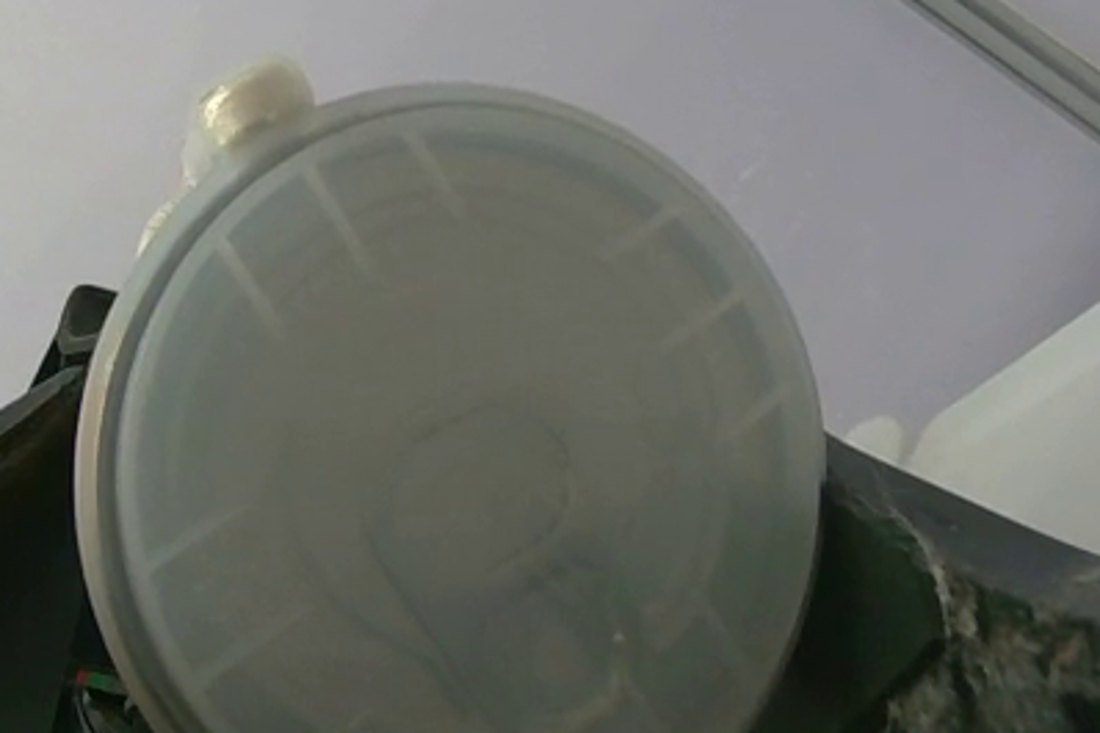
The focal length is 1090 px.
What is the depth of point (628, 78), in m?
0.787
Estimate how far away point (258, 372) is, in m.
0.092
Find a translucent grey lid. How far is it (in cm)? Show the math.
Location: (451, 432)
Edge pixels: (78, 450), (815, 519)
Apparent size = sqrt((815 - 78)^2 + (519 - 450)^2) = 740 px
Physical size: about 6.6 cm
Depth = focal length * physical size / apparent size = 1090 * 6.6 / 740 = 9.7 cm
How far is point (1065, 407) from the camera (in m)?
0.289
